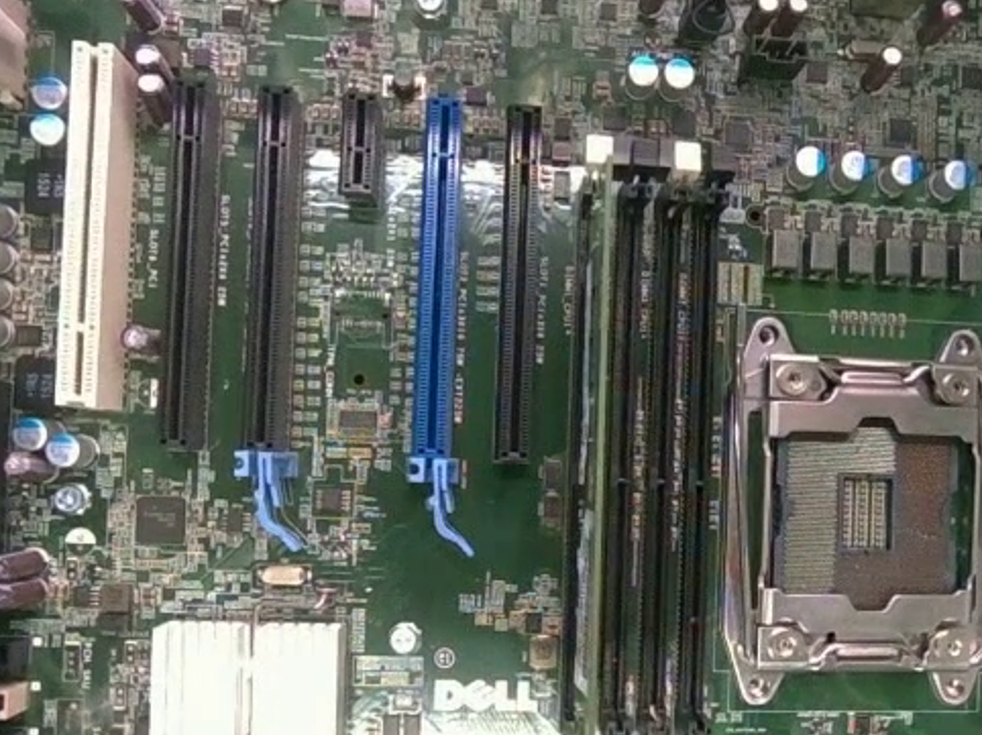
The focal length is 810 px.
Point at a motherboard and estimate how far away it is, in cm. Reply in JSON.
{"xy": [524, 363], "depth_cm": 21.1}
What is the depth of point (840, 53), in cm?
22.3
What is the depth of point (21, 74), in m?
0.199
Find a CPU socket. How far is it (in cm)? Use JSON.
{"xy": [868, 542], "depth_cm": 21.9}
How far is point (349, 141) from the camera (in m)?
0.202
